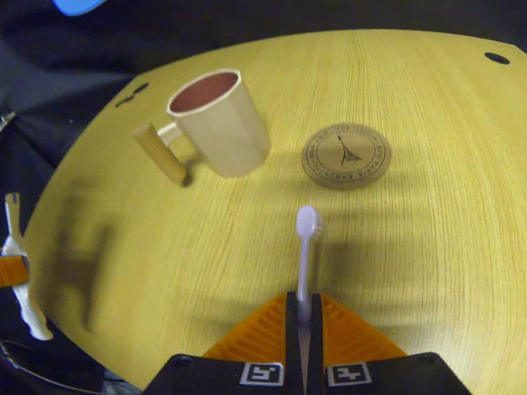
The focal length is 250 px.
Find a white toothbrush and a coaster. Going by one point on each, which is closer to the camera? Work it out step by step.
White toothbrush: at (308, 219), depth ≈ 16.5 cm
Coaster: at (346, 152), depth ≈ 25.0 cm
Compare the depths: 16.5 < 25.0
Answer: white toothbrush
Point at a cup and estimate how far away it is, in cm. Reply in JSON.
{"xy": [210, 109], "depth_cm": 19.2}
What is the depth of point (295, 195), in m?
0.24
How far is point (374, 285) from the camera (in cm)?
17.1
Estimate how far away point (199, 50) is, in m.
0.54
